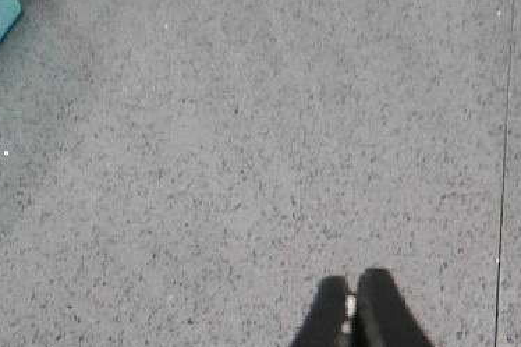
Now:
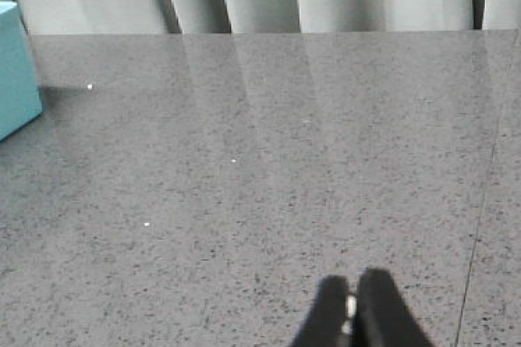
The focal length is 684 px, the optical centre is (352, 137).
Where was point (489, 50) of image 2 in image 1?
out of view
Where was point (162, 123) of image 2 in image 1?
[152, 11]
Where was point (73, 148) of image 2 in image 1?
[67, 54]
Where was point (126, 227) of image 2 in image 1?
[148, 152]
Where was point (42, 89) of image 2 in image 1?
out of view
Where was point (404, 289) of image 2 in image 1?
[440, 199]
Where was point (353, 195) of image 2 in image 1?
[371, 88]
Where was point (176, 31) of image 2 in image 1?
out of view
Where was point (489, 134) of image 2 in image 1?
out of view
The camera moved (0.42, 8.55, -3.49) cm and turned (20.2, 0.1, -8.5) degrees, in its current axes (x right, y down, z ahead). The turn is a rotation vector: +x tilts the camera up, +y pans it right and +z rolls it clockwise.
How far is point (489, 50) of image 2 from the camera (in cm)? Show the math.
Match in image 1: out of view, so can't triangulate
Estimated depth ≈ 64.2 cm
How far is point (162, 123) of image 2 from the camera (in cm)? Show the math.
Match in image 1: (152, 11)
Lens distortion: small
Without the rotation = (152, 11) rotated by (-20.2, -0.1, 8.5) degrees = (155, 226)
Parallax in y = 226 - 123 = 103 px
Pixels from centre = 226 - 137 = 89 px
Depth = (focal length · move down - pixels from centre · move ahead) / parallax = (684 · 8.55 - 89 · (-3.49)) / 103 = (5848.2 - (-310.61)) / 103 = 6158.81 / 103 = 59.8 cm
